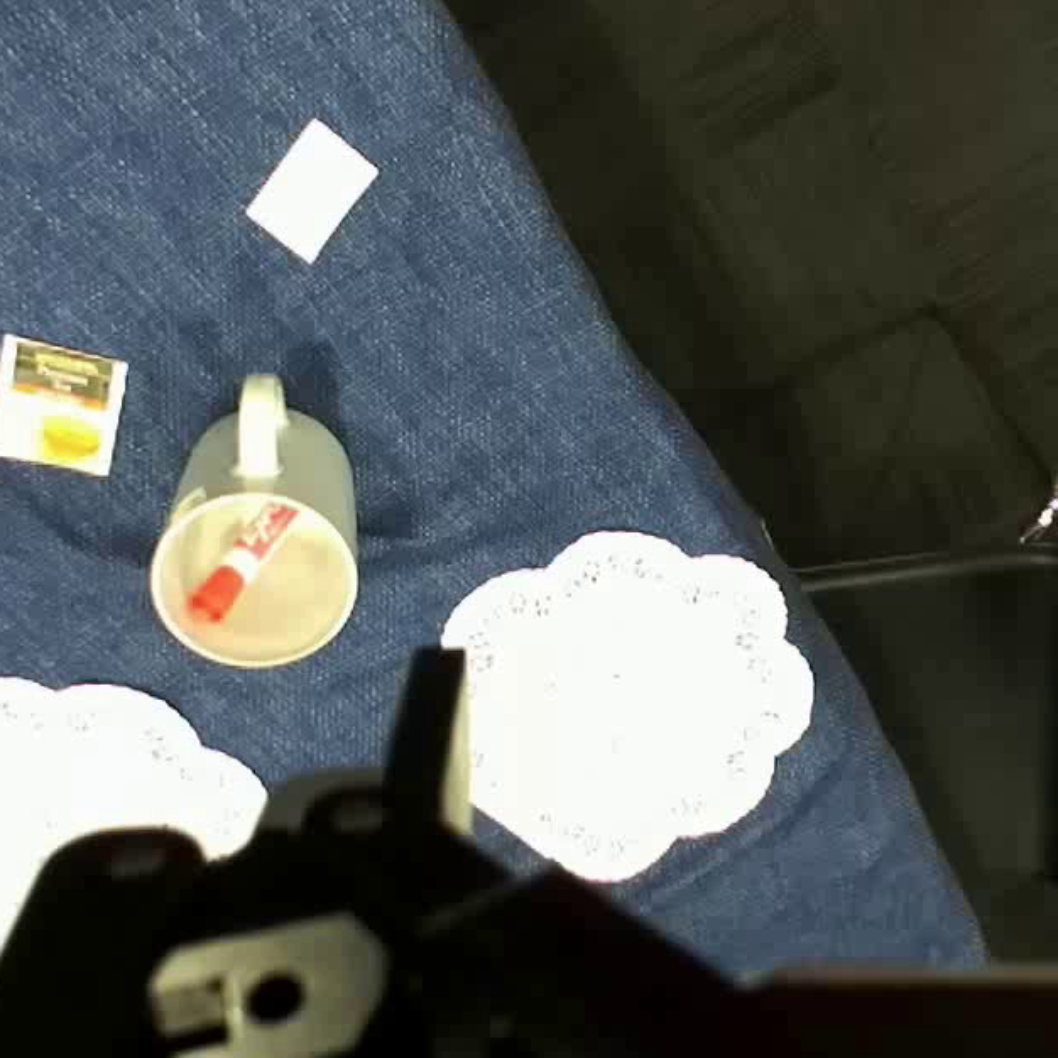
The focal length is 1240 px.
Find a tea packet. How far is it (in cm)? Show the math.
Pixel: (59, 404)
Opposite edges: (44, 465), (67, 349)
Apparent size = sqrt((67 - 44)^2 + (465 - 349)^2) = 118 px
Actual size ≈ 6.3 cm
Depth = focal length * actual size / apparent size = 1240 * 6.3 / 118 = 66.2 cm
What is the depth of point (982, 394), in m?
1.614
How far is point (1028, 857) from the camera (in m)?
1.349
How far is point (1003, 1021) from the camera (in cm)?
9.1
